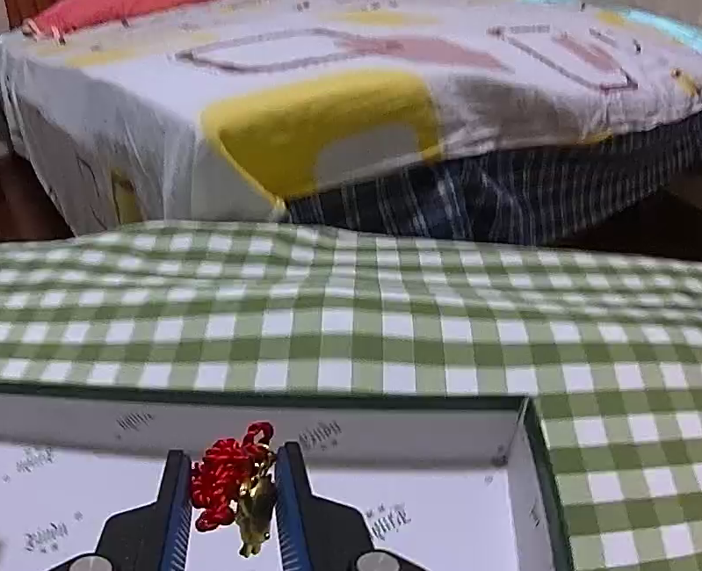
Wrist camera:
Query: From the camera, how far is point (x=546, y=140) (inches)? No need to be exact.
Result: 23 in.
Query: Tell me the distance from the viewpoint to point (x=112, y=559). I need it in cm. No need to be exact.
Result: 7 cm.
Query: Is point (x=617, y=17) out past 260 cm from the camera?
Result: No.
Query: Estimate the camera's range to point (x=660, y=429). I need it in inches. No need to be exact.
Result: 8 in.
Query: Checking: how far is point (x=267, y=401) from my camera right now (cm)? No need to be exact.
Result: 19 cm.
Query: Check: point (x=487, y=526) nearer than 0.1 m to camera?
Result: No.
